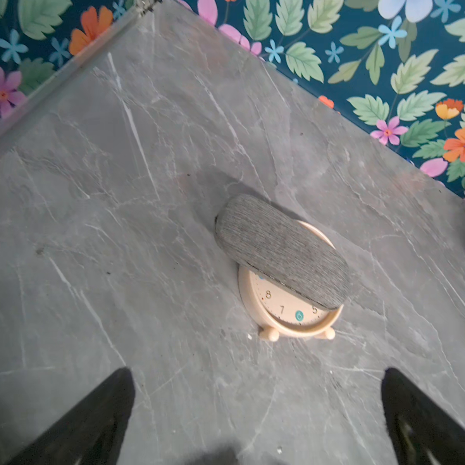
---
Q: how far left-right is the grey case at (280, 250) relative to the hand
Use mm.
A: Right: 17 millimetres
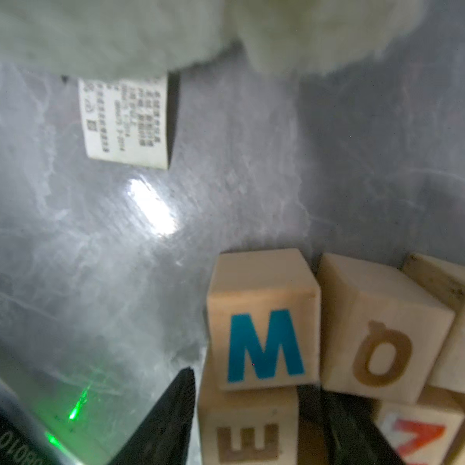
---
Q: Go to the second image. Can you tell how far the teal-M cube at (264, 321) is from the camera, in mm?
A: About 66 millimetres
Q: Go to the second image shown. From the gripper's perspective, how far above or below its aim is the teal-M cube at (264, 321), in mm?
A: Up: 39 millimetres
